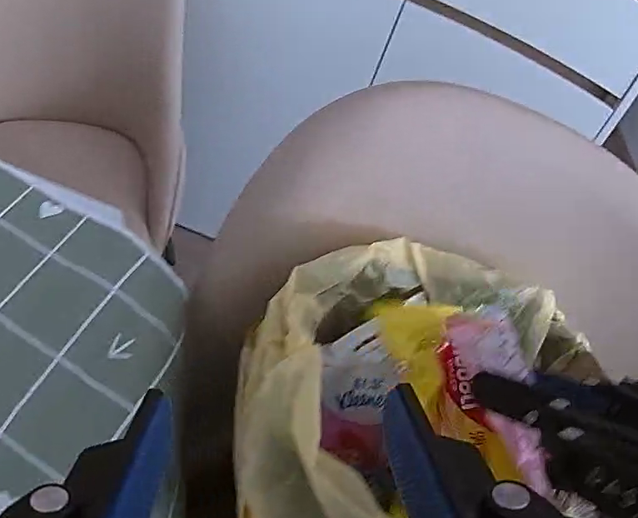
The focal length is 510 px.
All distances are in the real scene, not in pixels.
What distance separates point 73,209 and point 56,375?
0.370 feet

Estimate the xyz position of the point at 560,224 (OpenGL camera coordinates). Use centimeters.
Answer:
(16.2, 2.4, -31.6)

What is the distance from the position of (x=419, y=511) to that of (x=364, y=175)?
0.218 m

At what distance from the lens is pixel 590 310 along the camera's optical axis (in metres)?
0.335

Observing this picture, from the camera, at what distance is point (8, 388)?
8.34 inches

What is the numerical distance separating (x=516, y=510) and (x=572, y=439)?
3.96 inches

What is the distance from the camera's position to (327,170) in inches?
11.01

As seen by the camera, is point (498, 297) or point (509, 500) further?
point (498, 297)

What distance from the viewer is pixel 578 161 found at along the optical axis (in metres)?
0.308

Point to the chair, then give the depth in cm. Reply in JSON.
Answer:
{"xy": [447, 163], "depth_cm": 29.5}

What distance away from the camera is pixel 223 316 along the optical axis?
0.298 metres

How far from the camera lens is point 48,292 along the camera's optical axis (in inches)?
9.89

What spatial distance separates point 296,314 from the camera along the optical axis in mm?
239

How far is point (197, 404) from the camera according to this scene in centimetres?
28.5

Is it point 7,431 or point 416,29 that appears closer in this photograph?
point 7,431

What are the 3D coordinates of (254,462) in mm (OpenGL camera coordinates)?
(-24, -80, -188)

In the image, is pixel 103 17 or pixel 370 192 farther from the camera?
pixel 103 17

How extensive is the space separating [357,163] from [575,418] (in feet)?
0.576

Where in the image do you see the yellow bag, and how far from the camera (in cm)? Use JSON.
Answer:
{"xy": [281, 463], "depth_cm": 18.7}
